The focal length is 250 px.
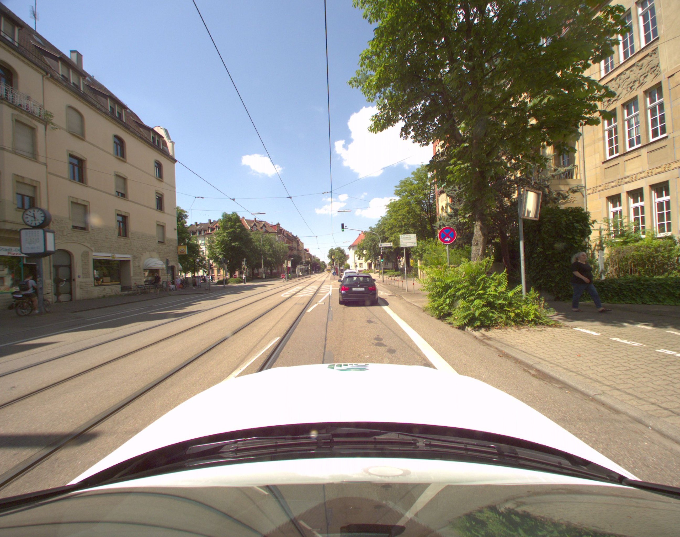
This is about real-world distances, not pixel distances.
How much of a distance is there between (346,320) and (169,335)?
480cm

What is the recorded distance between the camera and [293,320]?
797 centimetres

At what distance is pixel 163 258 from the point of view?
27758 mm

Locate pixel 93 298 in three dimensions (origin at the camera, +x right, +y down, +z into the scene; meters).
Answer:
(-19.13, 2.37, 19.40)

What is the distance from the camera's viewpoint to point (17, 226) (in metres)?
14.0

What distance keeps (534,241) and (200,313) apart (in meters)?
12.9

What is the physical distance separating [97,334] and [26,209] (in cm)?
1385

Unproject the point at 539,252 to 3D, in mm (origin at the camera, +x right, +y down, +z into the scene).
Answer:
(6750, -514, 8826)

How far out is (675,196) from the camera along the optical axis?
33.1 feet

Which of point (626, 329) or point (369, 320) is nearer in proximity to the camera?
point (626, 329)

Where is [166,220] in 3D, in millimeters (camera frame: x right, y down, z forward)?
(-20041, -5126, 28539)

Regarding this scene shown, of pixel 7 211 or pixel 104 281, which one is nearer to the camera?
pixel 7 211

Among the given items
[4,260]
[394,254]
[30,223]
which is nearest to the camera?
[30,223]

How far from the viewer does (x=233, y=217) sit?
47.8 m

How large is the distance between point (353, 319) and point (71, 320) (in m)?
13.4

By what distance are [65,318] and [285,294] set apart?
10672 mm

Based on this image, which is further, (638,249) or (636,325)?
(638,249)

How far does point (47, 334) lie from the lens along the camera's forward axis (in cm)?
836

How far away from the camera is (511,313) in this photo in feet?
19.7

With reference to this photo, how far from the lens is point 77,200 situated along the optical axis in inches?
730

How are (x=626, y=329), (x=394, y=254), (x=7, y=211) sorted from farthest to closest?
(x=394, y=254) → (x=7, y=211) → (x=626, y=329)

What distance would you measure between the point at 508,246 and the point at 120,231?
99.3 feet

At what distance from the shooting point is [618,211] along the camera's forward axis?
40.3 feet
